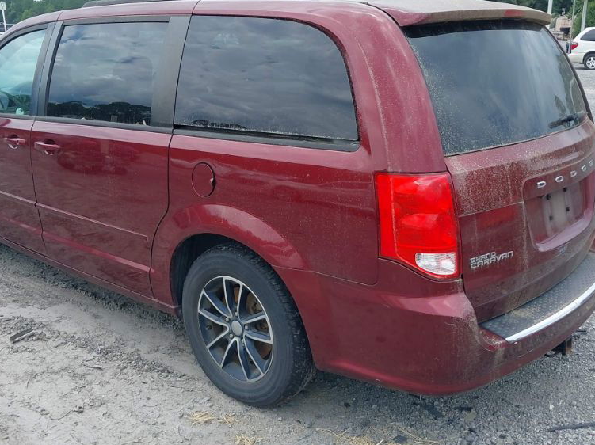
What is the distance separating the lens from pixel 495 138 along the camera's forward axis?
2.75 m

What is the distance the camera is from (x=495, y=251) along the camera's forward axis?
2.64 metres

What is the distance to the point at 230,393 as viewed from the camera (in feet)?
10.6

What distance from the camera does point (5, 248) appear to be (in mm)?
5278

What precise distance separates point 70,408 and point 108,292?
4.56 ft

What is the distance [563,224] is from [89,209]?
2400 millimetres

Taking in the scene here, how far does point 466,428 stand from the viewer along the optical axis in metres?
3.08

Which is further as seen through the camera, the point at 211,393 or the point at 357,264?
the point at 211,393

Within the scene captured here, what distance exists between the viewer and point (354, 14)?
2.71 metres

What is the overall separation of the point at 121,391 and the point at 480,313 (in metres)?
1.75

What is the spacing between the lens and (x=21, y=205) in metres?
4.21

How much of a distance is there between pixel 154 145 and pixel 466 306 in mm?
1629

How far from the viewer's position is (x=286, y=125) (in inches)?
111

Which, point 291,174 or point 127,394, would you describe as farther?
point 127,394

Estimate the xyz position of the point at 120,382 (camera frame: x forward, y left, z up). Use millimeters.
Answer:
(3391, 882, -799)

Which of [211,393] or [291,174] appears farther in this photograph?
[211,393]

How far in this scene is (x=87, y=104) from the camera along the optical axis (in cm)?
368

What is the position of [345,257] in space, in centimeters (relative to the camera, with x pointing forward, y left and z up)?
(264, -18, -13)

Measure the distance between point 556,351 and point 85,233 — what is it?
2551 mm

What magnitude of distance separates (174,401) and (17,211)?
6.00ft

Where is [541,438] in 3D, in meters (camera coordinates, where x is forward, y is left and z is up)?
(3.01, -1.04, -0.92)

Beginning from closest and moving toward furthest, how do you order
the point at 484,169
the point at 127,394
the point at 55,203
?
the point at 484,169 → the point at 127,394 → the point at 55,203

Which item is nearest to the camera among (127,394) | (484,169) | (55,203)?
(484,169)
